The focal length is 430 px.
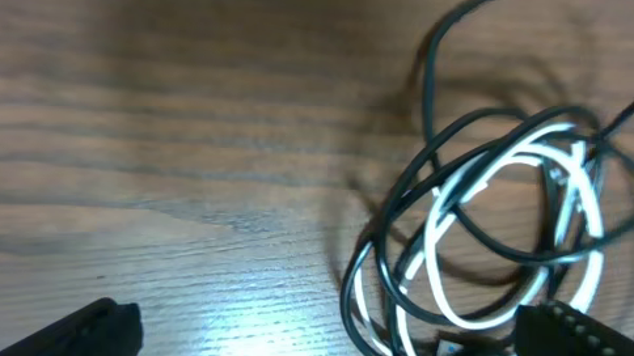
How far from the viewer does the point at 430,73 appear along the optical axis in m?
0.197

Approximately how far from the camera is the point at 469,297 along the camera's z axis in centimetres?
21.5

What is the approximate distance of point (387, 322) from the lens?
204 millimetres

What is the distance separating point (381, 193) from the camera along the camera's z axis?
0.660ft

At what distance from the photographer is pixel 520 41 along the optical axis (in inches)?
8.21

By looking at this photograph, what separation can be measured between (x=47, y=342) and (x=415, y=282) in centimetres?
16.6

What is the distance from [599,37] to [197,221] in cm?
22.4

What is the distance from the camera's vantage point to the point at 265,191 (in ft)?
0.624

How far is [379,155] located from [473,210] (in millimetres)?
58

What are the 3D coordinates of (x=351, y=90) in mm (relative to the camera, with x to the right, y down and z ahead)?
(16, -40, 194)

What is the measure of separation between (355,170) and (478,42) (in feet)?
0.288

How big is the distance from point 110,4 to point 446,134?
5.79 inches

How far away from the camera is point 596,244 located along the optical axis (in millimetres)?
209

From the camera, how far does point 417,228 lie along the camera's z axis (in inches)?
8.11

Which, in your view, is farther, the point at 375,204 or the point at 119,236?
the point at 375,204

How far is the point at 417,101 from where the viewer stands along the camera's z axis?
201mm

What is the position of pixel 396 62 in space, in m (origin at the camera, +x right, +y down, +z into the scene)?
(0.037, -0.054, 0.197)

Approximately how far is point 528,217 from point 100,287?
206 millimetres

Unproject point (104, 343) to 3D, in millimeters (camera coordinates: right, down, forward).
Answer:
(-43, 34, 87)
